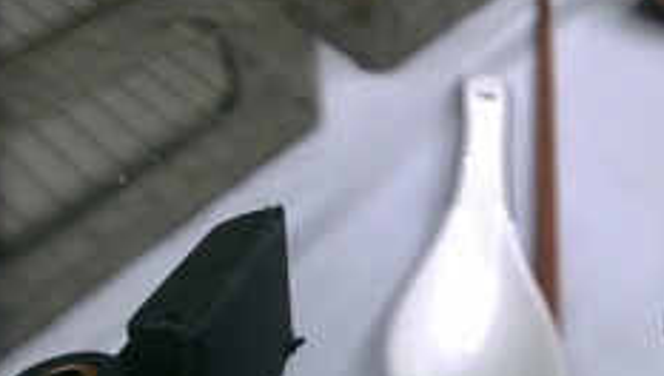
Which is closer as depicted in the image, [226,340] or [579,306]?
[226,340]

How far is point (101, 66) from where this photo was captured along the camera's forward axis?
137 millimetres

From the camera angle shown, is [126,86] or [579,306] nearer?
[579,306]

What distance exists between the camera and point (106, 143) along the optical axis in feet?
0.690

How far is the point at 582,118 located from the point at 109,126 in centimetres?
15.9

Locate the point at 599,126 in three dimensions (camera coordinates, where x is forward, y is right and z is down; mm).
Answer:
(206, 94, -22)

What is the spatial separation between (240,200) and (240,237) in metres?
0.106

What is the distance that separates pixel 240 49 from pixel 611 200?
121 mm

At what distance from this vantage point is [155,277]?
183mm

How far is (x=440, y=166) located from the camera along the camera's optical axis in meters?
0.200

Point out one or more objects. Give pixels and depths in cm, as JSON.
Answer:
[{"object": "brown chopstick", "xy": [545, 223], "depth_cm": 17.9}, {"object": "white spoon", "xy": [477, 309], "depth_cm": 15.7}]

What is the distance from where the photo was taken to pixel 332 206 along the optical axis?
0.634 ft

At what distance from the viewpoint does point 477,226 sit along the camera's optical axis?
0.172 meters

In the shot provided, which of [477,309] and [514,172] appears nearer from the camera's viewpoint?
[477,309]

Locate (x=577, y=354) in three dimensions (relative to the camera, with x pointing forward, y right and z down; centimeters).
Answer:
(15.9, 6.7, 4.6)

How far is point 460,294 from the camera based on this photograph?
160 mm

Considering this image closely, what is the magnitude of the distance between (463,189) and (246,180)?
0.068 metres

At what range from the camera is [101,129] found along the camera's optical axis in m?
0.214
